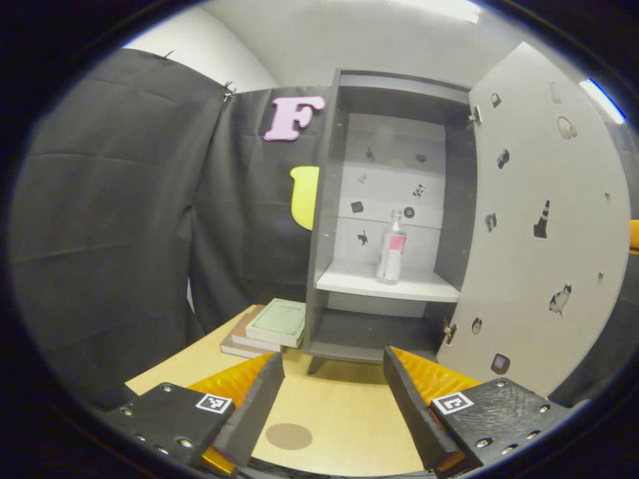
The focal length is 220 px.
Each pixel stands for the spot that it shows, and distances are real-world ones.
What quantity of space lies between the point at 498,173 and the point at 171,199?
1213 millimetres

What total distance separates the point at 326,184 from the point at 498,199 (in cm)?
38.1

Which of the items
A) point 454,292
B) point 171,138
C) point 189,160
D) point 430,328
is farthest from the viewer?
point 189,160

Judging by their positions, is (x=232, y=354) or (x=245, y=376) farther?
(x=232, y=354)

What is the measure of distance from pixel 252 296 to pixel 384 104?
1103 millimetres

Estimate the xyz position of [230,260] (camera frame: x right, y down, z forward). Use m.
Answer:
(-0.448, 0.117, 1.036)

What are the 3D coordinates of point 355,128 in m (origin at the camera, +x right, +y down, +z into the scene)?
(0.130, -0.479, 0.728)

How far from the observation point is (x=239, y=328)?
0.68 metres

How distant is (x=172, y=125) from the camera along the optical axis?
791mm

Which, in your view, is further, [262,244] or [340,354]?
[262,244]

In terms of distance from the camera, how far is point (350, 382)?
1.741ft

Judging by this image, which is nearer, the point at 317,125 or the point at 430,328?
the point at 430,328

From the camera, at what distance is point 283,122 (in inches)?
39.75

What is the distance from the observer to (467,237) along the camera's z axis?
1.525ft

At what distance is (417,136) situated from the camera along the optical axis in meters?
0.69

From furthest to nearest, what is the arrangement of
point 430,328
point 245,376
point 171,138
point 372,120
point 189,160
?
point 189,160
point 171,138
point 372,120
point 430,328
point 245,376

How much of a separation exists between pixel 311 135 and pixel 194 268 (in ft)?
3.18

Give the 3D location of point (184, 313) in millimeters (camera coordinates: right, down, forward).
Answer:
(-706, 424, 922)

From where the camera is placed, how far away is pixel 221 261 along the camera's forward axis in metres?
1.03

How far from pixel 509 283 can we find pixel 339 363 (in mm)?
600

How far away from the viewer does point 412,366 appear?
4.14 inches

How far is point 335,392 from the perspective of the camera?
48.2 cm

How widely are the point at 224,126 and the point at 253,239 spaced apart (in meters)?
0.78
